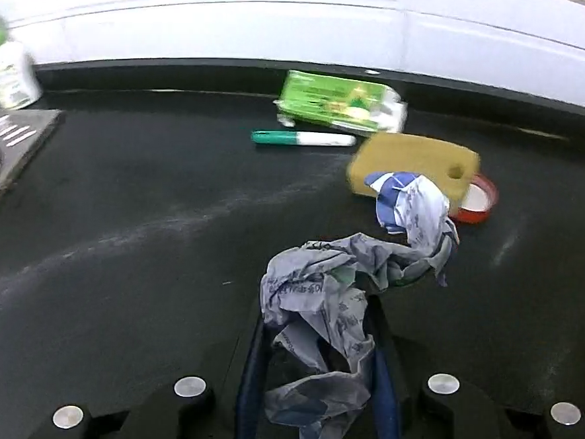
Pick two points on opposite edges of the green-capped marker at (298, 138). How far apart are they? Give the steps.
True size ~ 10.6 cm
Endpoints: (251, 137), (356, 140)
Size in pixels = sqrt((356 - 251)**2 + (140 - 137)**2) = 105 px
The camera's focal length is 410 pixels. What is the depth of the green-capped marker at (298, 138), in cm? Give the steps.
Distance = focal length * true size / size in pixels = 410 * 10.6 / 105 = 41.4 cm
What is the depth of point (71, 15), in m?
0.425
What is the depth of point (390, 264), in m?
0.116
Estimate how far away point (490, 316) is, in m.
0.285
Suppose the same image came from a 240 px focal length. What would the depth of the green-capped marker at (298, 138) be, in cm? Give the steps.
Distance = focal length * true size / size in pixels = 240 * 10.6 / 105 = 24.2 cm
